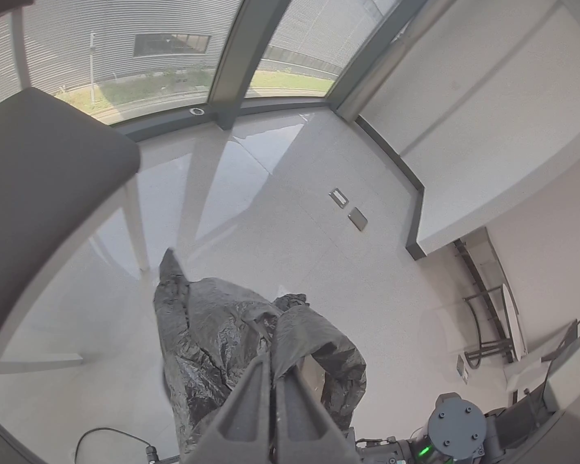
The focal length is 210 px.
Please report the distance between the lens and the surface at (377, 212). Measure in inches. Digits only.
55.8
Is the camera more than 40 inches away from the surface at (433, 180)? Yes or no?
Yes.
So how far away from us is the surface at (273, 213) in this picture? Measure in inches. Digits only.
35.9
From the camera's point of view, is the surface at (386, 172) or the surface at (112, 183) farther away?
surface at (386, 172)
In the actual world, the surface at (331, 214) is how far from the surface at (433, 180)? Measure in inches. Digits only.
67.2
